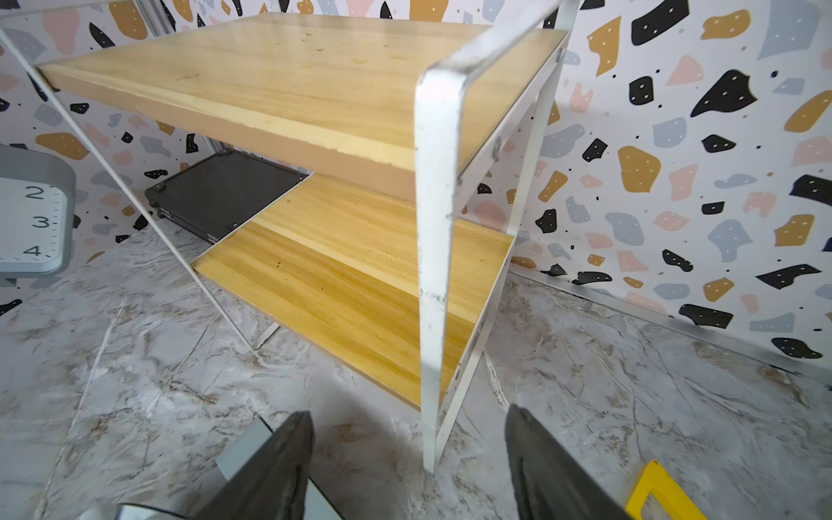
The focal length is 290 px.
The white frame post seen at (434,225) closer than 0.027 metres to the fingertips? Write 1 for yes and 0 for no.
0
